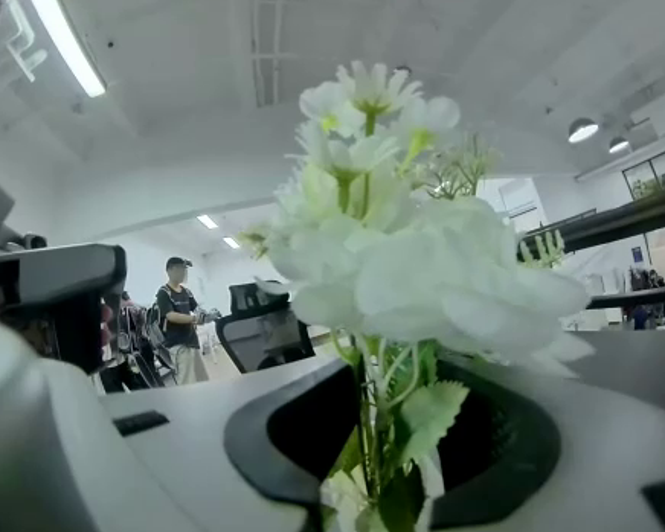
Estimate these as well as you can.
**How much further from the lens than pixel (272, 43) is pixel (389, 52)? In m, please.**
0.35 m

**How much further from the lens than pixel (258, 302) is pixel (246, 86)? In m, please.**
0.93 m

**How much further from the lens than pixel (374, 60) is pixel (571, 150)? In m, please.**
1.28 m

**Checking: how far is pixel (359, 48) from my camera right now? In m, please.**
2.06 m

